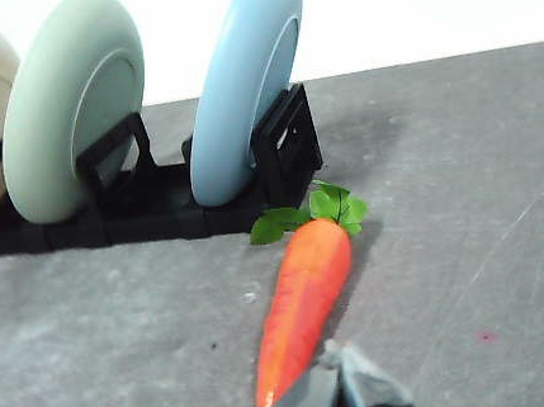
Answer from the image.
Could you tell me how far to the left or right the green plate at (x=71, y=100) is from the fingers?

left by 19.0 cm

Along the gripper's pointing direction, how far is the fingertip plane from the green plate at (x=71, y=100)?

around 30.2 cm

